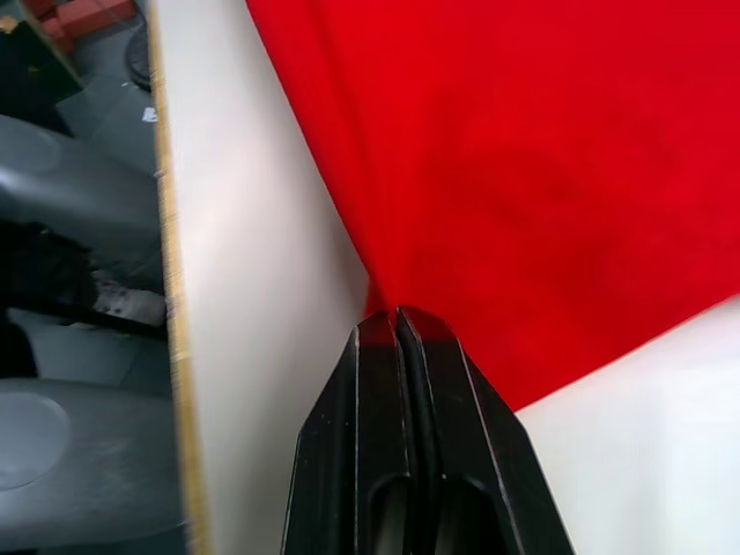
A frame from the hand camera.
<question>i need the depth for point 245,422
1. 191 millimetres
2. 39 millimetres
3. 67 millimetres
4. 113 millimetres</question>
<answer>4. 113 millimetres</answer>
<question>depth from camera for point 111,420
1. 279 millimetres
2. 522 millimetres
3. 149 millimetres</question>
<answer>1. 279 millimetres</answer>
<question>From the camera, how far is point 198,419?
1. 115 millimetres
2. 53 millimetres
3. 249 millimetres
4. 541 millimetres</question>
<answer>1. 115 millimetres</answer>
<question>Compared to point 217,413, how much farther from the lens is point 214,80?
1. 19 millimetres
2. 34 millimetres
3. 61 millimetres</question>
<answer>3. 61 millimetres</answer>
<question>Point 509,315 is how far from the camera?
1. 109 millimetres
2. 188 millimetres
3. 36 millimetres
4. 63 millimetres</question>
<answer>1. 109 millimetres</answer>
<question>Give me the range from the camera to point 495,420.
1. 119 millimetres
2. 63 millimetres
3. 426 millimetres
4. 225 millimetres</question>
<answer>2. 63 millimetres</answer>
